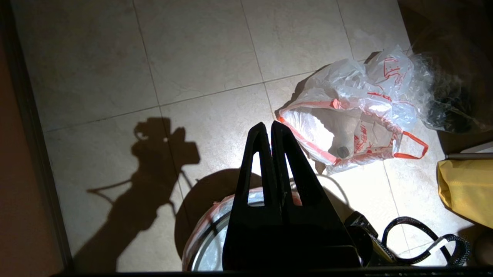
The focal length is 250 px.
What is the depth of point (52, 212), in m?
0.63
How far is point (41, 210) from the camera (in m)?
0.60
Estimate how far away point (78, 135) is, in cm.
67.3
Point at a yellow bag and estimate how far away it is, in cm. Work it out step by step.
Location: (464, 191)
Edge pixels: (464, 154), (464, 217)
Apparent size = 217 − 154 = 63 px
Physical size ≈ 17.2 cm
Depth = focal length × physical size / apparent size = 250 × 17.2 / 63 = 68.3 cm
